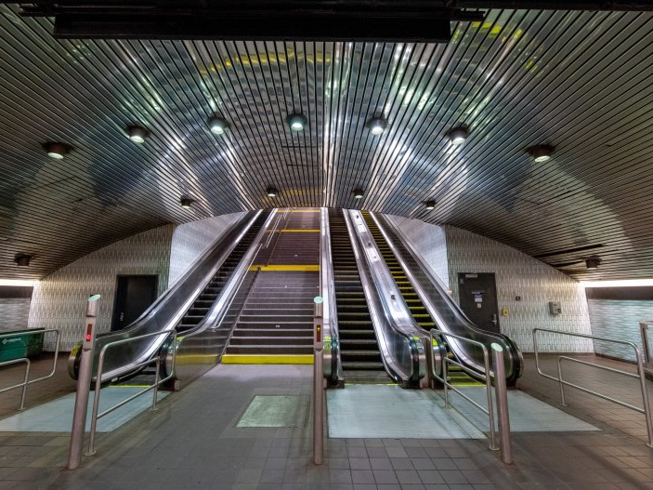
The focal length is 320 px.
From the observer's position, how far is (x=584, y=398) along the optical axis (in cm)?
466

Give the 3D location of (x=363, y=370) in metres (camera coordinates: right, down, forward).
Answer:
(0.63, 2.15, 5.55)

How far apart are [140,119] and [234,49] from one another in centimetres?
162

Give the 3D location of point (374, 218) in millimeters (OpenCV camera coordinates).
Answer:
(2148, -1173, 14640)

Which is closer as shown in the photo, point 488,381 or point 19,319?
point 488,381

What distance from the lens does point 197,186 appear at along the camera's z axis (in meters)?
6.00

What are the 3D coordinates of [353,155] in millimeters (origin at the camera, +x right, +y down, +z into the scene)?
(412, -1398, 5073)

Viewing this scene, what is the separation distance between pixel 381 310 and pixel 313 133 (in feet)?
13.1

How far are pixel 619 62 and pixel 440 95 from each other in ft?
4.49

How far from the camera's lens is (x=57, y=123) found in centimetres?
336

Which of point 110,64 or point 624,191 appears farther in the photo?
point 624,191

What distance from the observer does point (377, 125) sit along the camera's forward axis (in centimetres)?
404

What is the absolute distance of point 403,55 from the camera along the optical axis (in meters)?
2.91

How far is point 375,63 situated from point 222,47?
4.56 ft

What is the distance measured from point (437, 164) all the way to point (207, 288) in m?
6.25

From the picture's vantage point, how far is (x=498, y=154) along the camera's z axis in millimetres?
4475

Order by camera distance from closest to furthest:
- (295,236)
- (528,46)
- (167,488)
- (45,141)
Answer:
(167,488) < (528,46) < (45,141) < (295,236)

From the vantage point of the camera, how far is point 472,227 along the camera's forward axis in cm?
806

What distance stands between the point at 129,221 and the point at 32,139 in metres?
3.71

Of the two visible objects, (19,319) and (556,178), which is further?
(19,319)

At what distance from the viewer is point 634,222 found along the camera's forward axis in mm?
5193

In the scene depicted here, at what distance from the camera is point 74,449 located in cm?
249

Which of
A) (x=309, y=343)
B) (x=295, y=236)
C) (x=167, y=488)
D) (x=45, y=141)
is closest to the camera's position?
(x=167, y=488)
